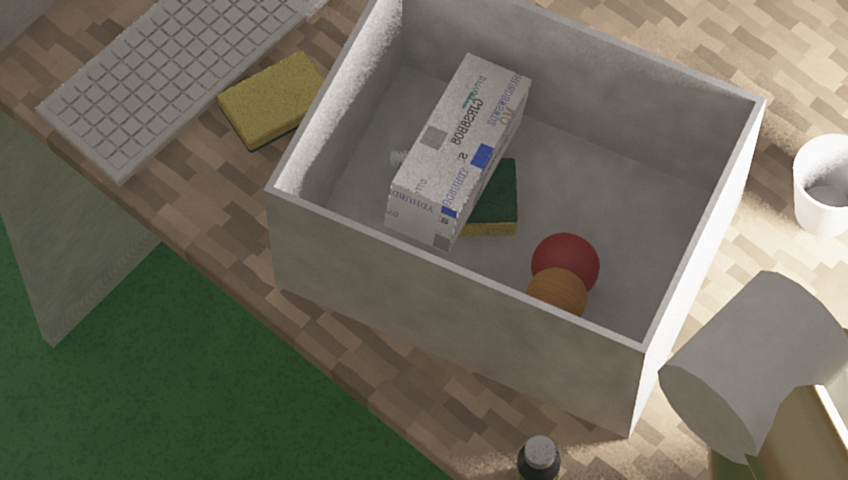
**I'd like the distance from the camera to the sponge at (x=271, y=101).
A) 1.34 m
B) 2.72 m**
B

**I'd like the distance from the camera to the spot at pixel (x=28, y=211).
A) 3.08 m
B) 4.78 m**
A

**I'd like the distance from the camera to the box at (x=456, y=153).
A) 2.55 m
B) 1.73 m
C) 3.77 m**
A

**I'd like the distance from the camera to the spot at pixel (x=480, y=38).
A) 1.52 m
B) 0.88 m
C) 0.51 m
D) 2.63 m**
D

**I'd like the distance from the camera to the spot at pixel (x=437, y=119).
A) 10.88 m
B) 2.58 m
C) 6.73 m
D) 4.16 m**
B

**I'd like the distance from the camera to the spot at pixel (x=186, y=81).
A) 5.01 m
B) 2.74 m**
B

